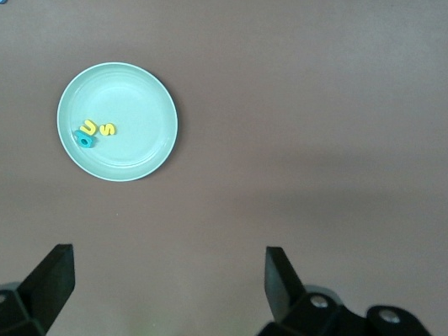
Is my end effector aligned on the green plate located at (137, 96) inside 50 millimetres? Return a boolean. false
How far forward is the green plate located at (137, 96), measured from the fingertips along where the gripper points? 39.7 centimetres
